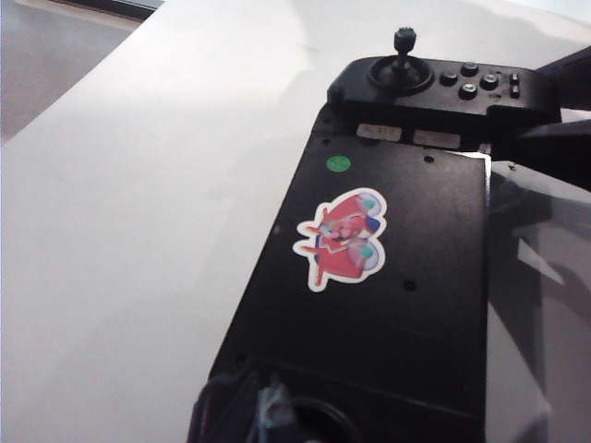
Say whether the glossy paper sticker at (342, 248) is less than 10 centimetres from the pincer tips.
yes
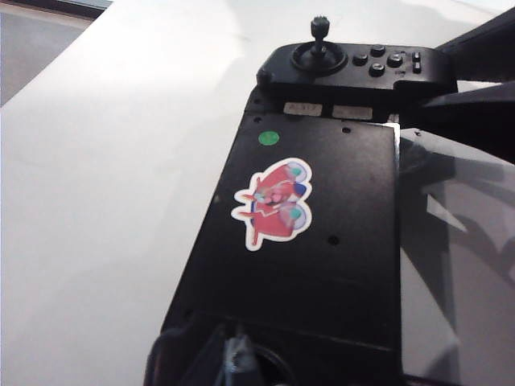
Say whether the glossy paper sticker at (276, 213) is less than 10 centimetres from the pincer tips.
yes
